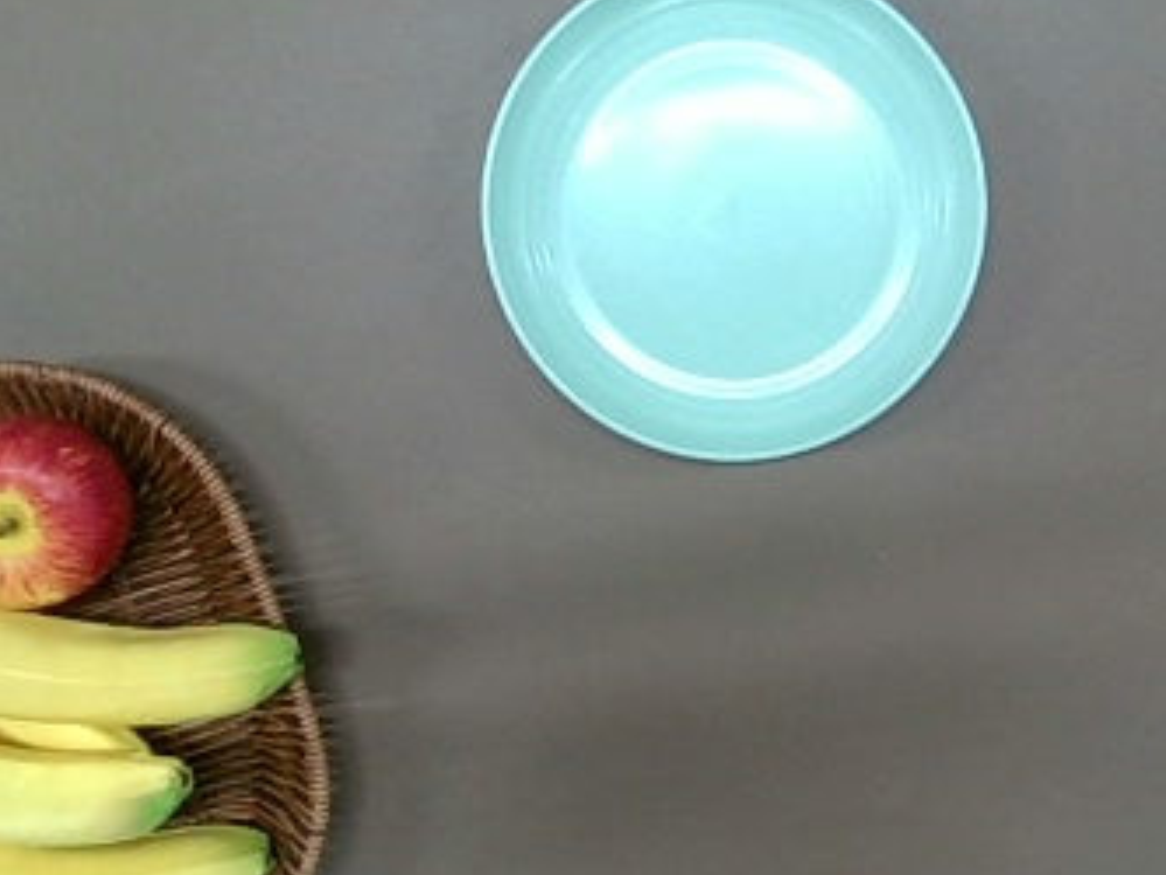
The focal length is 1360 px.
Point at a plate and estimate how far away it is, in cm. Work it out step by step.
Location: (733, 197)
Endpoints: (484, 206), (985, 206)
Size in the image = 985 - 484 = 501 px
Physical size ~ 19.7 cm
Distance = focal length * physical size / size in the image = 1360 * 19.7 / 501 = 53.5 cm
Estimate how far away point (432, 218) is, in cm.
55.7
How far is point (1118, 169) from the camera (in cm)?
54.9
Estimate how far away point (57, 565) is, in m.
0.522
